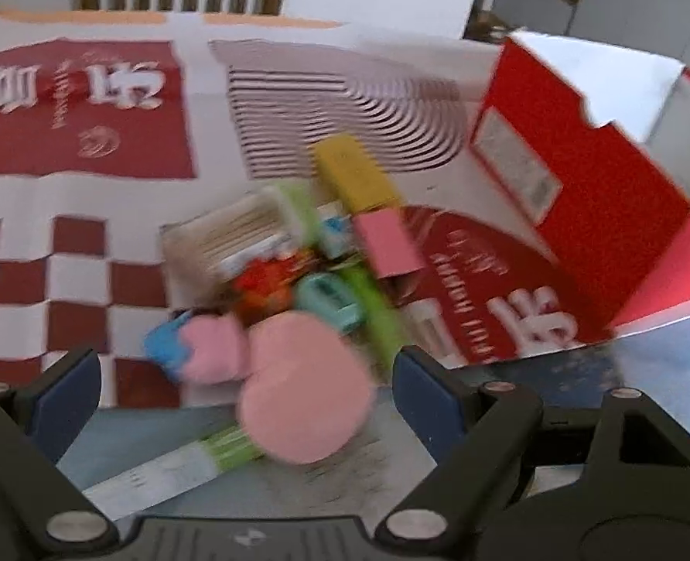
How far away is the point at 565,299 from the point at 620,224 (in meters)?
0.06

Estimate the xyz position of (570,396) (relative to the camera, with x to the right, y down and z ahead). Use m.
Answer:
(0.136, 0.071, 0.325)

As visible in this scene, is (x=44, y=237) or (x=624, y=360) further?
(x=624, y=360)

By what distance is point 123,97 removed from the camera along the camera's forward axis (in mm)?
411

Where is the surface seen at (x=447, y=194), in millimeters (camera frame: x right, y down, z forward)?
(78, -63, 428)

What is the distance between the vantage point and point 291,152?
1.361ft

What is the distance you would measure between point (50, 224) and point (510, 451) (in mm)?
298

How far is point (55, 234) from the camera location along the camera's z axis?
0.30 meters

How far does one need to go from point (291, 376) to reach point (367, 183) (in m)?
0.15

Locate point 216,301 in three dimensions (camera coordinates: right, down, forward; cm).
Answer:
(-6.5, 1.1, 29.1)

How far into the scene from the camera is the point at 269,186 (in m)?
0.31

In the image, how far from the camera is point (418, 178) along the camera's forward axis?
0.43m

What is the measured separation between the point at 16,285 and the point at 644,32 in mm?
2555

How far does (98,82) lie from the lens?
1.327 ft

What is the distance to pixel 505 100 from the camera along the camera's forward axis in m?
0.43

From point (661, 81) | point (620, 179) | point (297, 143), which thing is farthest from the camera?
point (661, 81)

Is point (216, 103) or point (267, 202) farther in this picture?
point (216, 103)

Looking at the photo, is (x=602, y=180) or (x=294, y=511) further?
(x=602, y=180)

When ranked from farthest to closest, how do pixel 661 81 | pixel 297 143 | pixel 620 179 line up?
pixel 661 81, pixel 297 143, pixel 620 179

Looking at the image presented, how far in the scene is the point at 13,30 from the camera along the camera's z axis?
0.45 meters

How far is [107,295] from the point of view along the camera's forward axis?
0.28 m

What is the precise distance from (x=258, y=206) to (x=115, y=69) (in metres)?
0.21
